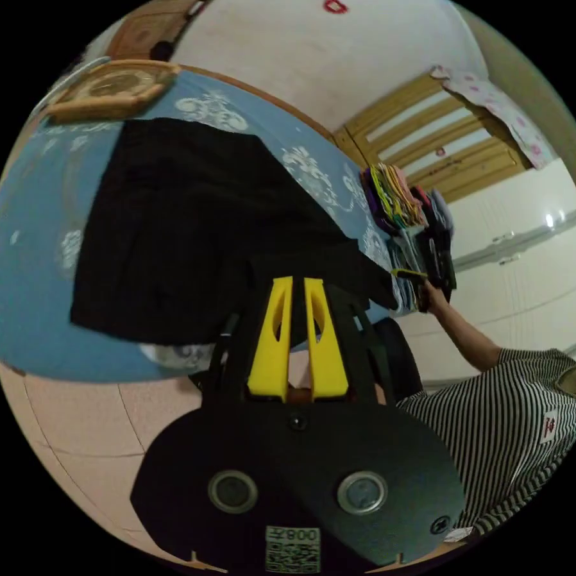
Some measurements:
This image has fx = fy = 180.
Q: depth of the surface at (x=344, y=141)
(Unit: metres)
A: approximately 2.610 m
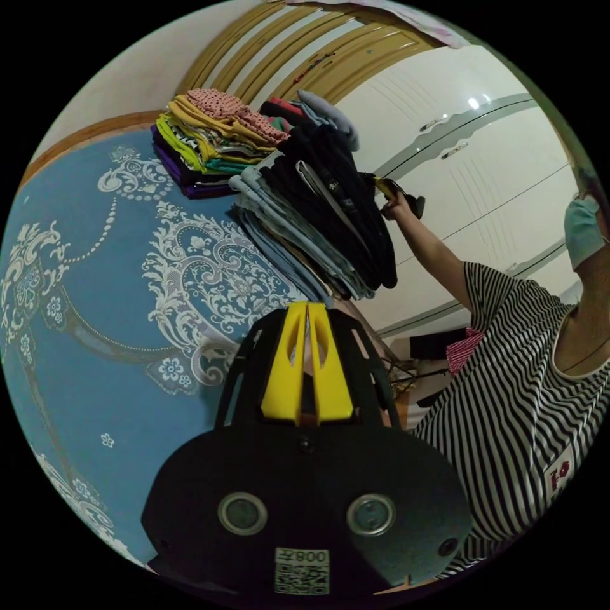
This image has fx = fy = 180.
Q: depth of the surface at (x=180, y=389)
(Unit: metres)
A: approximately 0.357 m
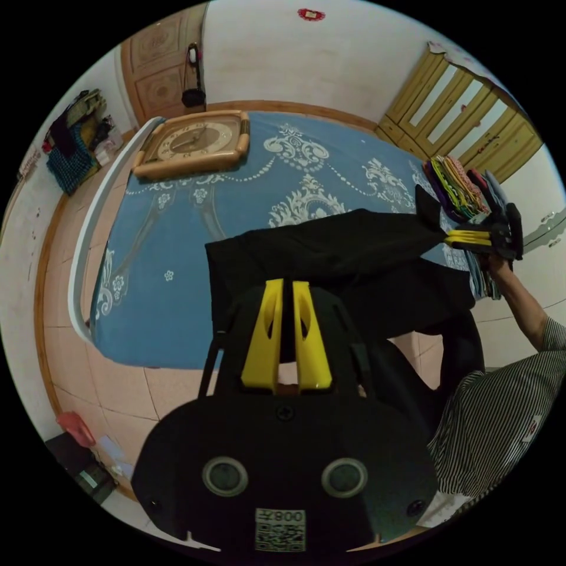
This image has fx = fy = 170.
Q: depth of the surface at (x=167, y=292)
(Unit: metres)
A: approximately 0.423 m
